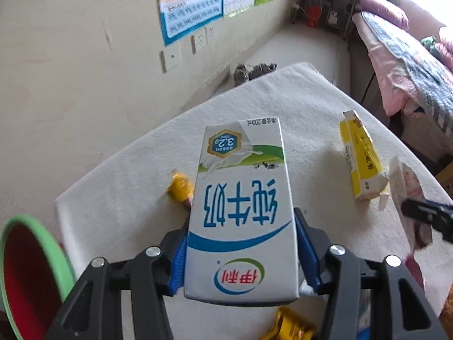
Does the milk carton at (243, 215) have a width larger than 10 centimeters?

No.

